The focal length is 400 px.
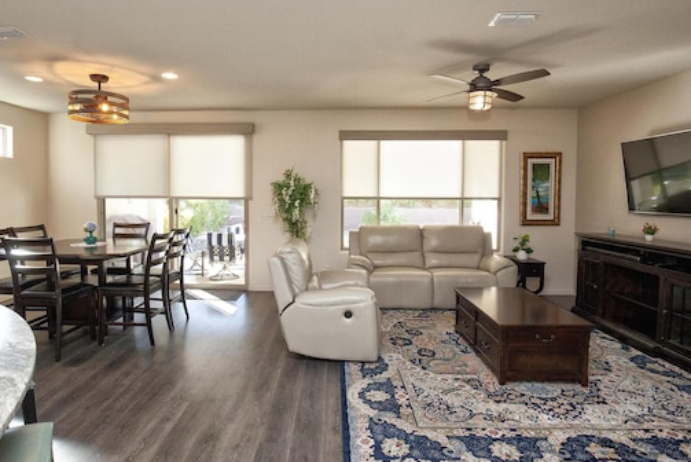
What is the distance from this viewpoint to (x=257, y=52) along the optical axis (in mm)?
3391

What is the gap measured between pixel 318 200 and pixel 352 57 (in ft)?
8.27

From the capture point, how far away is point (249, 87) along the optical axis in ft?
14.7

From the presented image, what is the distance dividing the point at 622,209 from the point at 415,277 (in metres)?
2.51

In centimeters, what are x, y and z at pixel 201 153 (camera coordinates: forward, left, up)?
(567, 214, 115)

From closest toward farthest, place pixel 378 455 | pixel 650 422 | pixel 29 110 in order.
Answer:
pixel 378 455 → pixel 650 422 → pixel 29 110

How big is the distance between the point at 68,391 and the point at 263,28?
2979mm

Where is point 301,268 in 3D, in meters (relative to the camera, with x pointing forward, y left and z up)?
(3.43, 0.39, -0.32)

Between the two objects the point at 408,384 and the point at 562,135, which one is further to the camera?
the point at 562,135

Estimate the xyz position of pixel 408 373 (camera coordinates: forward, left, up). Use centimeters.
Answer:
(320, -47, -109)

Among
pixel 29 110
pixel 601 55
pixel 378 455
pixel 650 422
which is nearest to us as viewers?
pixel 378 455

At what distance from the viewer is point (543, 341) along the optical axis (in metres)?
3.06

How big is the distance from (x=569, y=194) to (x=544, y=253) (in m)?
0.90

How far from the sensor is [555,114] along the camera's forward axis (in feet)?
19.0

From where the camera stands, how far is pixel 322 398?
9.20 feet

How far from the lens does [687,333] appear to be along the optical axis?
12.0ft

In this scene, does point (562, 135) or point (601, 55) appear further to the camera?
point (562, 135)

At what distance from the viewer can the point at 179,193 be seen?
225 inches

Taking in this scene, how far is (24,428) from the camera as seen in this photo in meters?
1.04

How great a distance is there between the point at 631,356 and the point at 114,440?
4.03 m

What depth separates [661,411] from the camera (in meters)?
2.81

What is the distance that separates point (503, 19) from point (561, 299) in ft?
13.7

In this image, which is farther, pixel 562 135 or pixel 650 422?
pixel 562 135
